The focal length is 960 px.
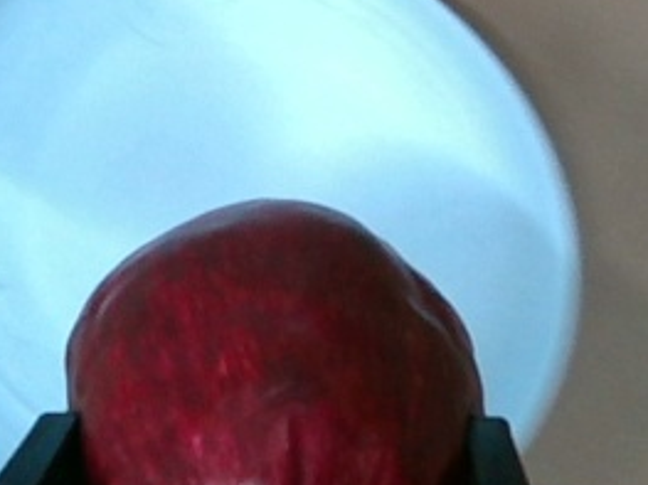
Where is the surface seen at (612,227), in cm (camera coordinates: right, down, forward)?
(8.2, -0.5, 27.3)

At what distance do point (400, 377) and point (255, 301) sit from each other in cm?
2.4

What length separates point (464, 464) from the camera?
14.8 centimetres

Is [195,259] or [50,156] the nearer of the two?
[195,259]

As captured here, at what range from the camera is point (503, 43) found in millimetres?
254

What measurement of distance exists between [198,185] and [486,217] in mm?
82

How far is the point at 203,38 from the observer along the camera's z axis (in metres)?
0.26

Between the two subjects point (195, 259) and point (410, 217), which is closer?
point (195, 259)

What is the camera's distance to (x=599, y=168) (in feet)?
0.87

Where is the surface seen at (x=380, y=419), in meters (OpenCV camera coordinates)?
(0.008, 0.024, 0.137)

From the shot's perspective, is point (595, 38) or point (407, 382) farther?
point (595, 38)

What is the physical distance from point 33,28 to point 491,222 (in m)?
0.14

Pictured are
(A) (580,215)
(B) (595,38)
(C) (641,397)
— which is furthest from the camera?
(C) (641,397)

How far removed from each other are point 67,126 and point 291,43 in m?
0.07

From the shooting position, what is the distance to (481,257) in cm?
26.3

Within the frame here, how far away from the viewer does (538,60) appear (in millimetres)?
255

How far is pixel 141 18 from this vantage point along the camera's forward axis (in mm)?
254

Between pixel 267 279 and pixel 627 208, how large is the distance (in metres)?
0.15

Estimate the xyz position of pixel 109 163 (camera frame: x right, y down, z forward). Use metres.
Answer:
(-0.062, -0.023, 0.276)

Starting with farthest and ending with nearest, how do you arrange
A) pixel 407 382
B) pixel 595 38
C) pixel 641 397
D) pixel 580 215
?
1. pixel 641 397
2. pixel 580 215
3. pixel 595 38
4. pixel 407 382

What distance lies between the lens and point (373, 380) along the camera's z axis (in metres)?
0.14

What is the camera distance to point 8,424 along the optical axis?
307 millimetres

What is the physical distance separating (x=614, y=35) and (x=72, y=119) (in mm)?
152
